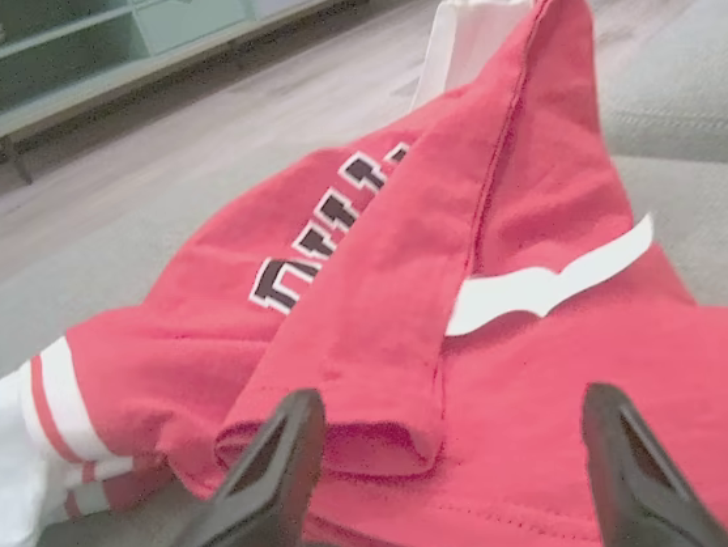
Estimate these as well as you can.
Need the camera-distance difference: the point at (x=386, y=81) minus the point at (x=17, y=394). (Unit: centimetres)
=> 184 centimetres
Which one is more distant from the lens: the point at (x=238, y=278) or the point at (x=563, y=381)?
=> The point at (x=238, y=278)
Report the depth value at the point at (x=586, y=237). (Unit: centimetres)
=> 24 centimetres
Please determine how far apart the point at (x=365, y=378) and the point at (x=238, y=278) are. (Unit: centimetres)
=> 9 centimetres
